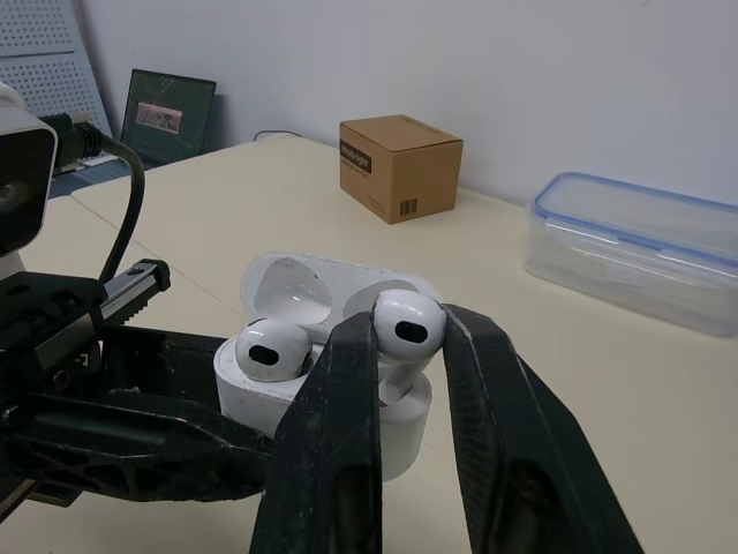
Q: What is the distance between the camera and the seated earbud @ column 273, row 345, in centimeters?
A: Approximately 9.8 centimeters.
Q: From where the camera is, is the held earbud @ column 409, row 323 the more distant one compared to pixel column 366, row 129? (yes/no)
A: No.
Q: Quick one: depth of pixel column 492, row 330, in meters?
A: Depth: 0.081 meters.
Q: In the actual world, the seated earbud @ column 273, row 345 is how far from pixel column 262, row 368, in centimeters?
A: 0.6 centimeters or so.
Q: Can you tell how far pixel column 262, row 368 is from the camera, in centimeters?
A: Roughly 9.9 centimeters.
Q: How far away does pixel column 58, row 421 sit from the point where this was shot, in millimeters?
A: Roughly 104 millimeters from the viewpoint.
